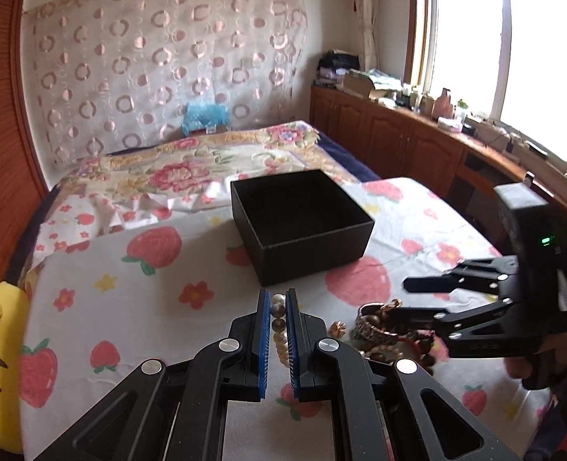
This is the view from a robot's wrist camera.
Query: From the camera's point of view, is the brown wooden beads at (384, 354) more than 7 cm away? Write 1 for yes and 0 for no.
Result: 1
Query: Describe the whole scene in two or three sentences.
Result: A surface covered with a white cloth printed with strawberries and flowers holds an open black box and a pile of beaded jewellery. A black gripper reaches in from the bottom, and a hand holds another black gripper device at the right. Behind them are a patterned curtain, wooden cabinets and a bright window.
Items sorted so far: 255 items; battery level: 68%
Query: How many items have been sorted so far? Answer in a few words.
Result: 255 items
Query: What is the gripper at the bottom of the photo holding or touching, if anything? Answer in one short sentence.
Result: It has a string of light-coloured beads between its fingers.
Query: Camera distance of the strawberry-print cloth at (136, 303)? Round it.
Result: 22 cm
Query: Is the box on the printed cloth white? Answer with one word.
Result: No
Query: Which one is deeper in the image, the point at (177, 114) or the open black box at (303, 226)?
Result: the point at (177, 114)
